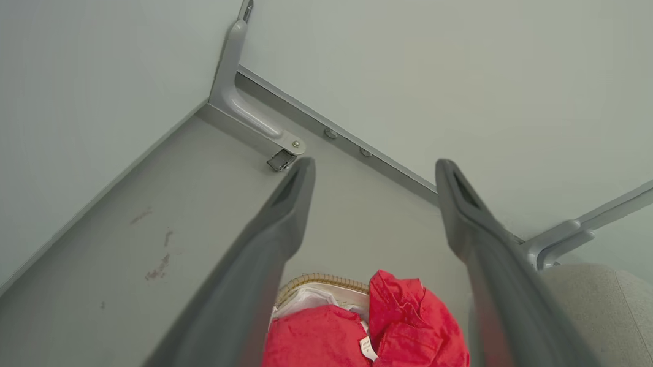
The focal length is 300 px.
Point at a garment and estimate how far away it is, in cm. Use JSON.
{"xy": [416, 334], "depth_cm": 41.6}
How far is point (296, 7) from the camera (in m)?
0.570
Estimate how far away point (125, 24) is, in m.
0.258
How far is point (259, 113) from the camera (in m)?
0.603
